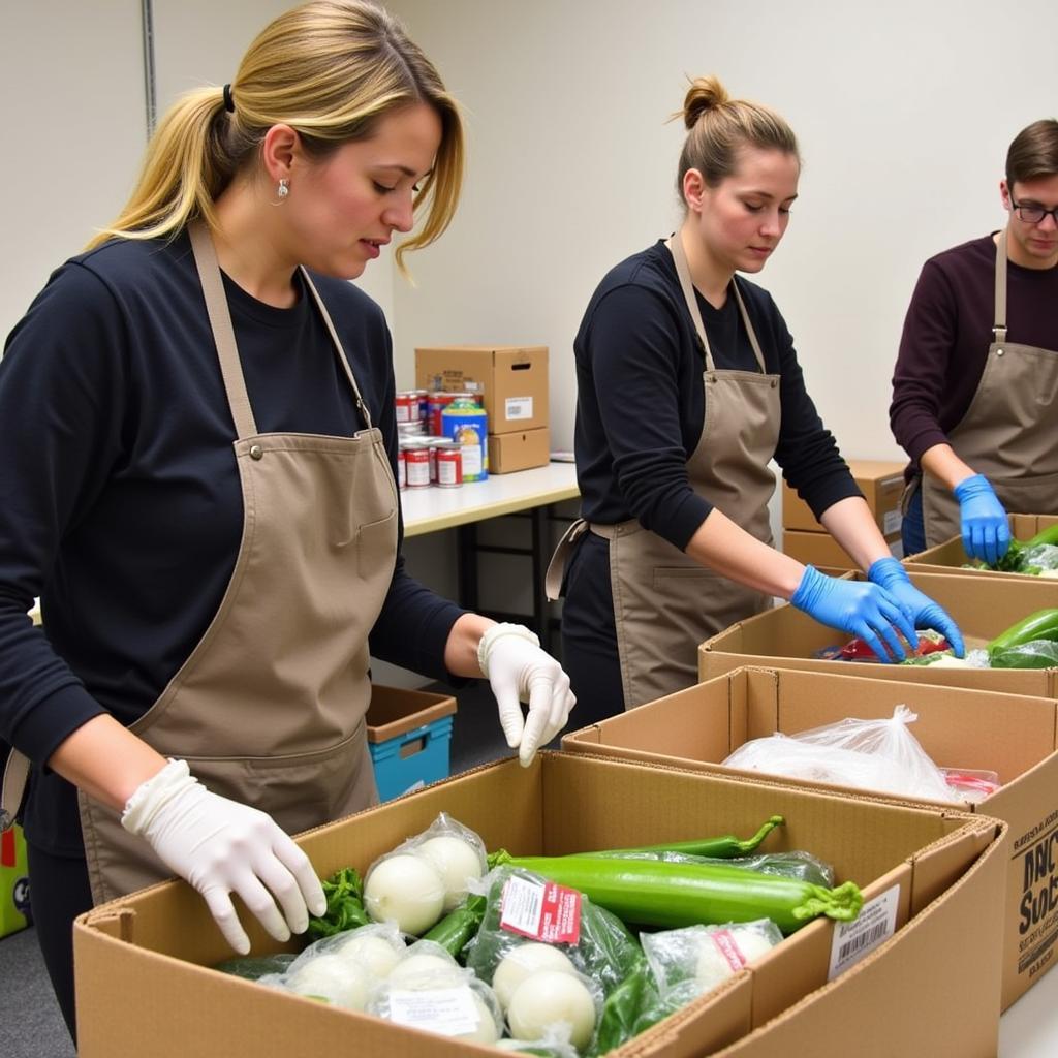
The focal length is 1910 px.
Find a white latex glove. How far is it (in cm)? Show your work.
Position in the image: (225, 853)
Edges: (138, 786), (308, 920)
Span in the image = sqrt((308 - 138)^2 + (920 - 786)^2) = 216 px
Actual span: about 20.3 cm
Distance = focal length * actual span / span in the image = 1910 * 20.3 / 216 = 179.5 cm
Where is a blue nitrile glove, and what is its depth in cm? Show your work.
Position in the image: (856, 611)
Edges: (801, 582), (916, 642)
Span in the image = sqrt((916 - 801)^2 + (642 - 582)^2) = 130 px
Actual span: about 18.2 cm
Distance = focal length * actual span / span in the image = 1910 * 18.2 / 130 = 267.4 cm
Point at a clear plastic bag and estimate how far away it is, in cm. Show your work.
Position in the image: (851, 757)
Edges: (727, 757), (938, 768)
Span in the image = sqrt((938 - 727)^2 + (768 - 757)^2) = 211 px
Actual span: about 25.0 cm
Distance = focal length * actual span / span in the image = 1910 * 25.0 / 211 = 226.3 cm
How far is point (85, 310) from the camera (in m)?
1.967
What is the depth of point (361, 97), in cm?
205.2
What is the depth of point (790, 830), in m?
1.998
